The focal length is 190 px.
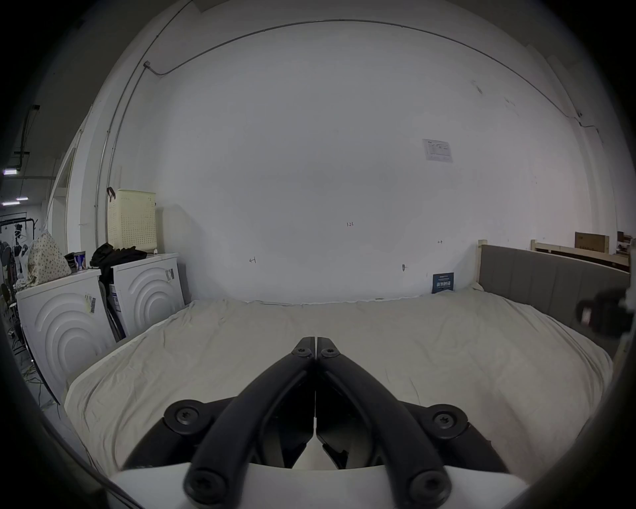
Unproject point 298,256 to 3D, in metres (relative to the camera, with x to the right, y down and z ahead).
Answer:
(-0.125, 0.005, 1.166)

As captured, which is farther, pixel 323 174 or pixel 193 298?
pixel 193 298

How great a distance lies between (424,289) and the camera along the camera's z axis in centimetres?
112.4

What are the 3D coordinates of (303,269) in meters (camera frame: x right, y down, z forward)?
(-0.094, 0.088, 1.172)

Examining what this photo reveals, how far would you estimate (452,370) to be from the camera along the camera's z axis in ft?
1.306

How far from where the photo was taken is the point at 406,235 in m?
1.096

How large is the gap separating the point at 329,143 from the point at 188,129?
1.228 metres

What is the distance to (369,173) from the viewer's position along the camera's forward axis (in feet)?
3.499

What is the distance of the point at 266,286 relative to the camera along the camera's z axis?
120.9 centimetres

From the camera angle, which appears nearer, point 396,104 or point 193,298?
point 396,104

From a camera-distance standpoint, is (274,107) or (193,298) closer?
(274,107)

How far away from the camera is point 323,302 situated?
3.896ft

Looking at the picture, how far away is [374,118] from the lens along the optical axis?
1.009 meters

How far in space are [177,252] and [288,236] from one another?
3.177ft

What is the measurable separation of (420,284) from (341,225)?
65.5 cm

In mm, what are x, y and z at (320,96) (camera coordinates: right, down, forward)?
(13, -1110, 1010)

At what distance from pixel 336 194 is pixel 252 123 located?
80.9 cm

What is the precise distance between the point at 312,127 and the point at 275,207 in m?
0.592

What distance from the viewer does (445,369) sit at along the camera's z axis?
0.413 metres

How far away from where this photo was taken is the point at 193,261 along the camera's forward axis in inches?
48.98

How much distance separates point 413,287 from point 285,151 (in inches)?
47.77
